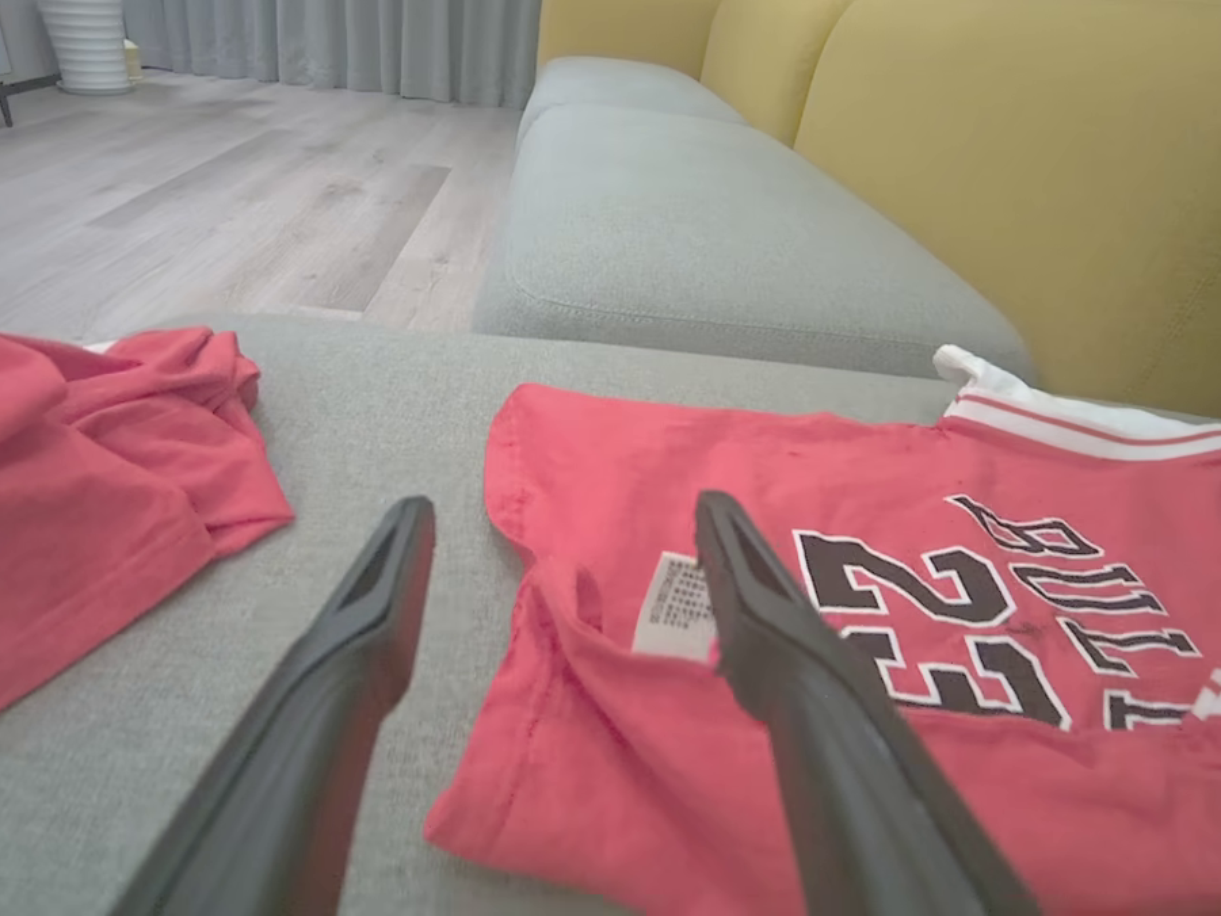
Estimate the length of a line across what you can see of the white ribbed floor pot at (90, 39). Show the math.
True span ≈ 27.5 cm
Endpoints: (53, 44), (123, 36)
Apparent span = √((123 − 53)² + (44 − 36)²) = 70 px
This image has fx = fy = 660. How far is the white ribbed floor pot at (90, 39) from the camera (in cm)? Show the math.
Depth = focal length × true span ÷ apparent span = 660 × 27.5 ÷ 70 = 259.3 cm
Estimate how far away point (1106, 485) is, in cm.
33.3
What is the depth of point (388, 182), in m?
2.074
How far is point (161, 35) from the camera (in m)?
3.280
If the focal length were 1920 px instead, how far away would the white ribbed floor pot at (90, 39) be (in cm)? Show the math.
Depth = focal length × true span ÷ apparent span = 1920 × 27.5 ÷ 70 = 754.3 cm
